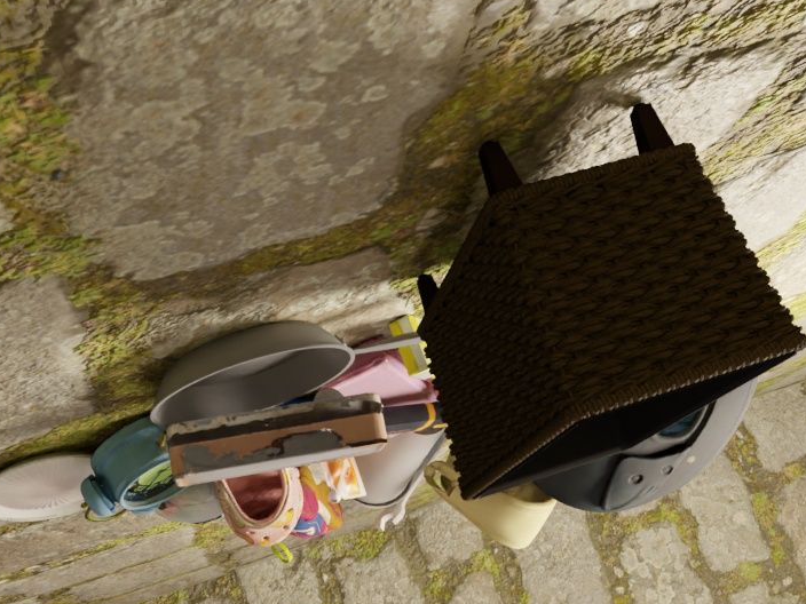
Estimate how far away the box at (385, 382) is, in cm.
120.9
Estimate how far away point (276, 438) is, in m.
1.018
